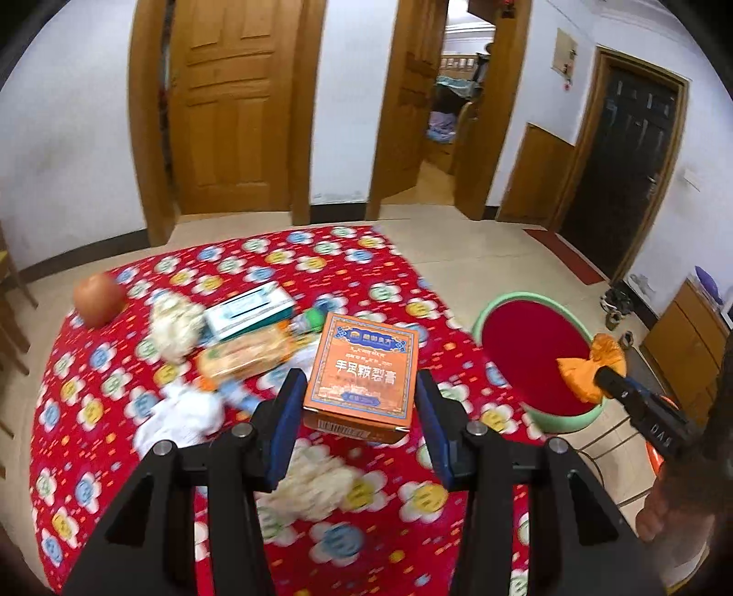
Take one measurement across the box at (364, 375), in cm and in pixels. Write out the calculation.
True size ≈ 5.2 cm
Edges: (351, 437), (377, 323)
Apparent size = √((377 - 351)² + (437 - 323)²) = 117 px
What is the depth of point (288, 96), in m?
1.196
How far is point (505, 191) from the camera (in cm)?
191.4
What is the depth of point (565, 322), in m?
0.397
